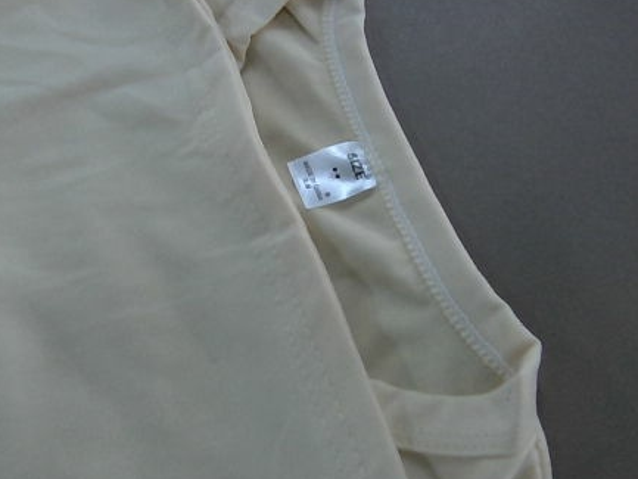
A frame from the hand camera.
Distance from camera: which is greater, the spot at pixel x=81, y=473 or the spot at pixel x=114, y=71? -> The spot at pixel x=114, y=71
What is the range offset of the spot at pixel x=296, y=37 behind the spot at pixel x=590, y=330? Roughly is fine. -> Approximately 6 centimetres
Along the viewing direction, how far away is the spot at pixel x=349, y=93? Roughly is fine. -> Approximately 24 centimetres
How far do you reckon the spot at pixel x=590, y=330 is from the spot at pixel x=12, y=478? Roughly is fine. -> Approximately 18 centimetres
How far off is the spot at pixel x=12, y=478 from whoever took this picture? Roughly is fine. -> Approximately 21 centimetres
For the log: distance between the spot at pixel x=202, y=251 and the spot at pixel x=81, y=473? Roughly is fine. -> Approximately 8 centimetres
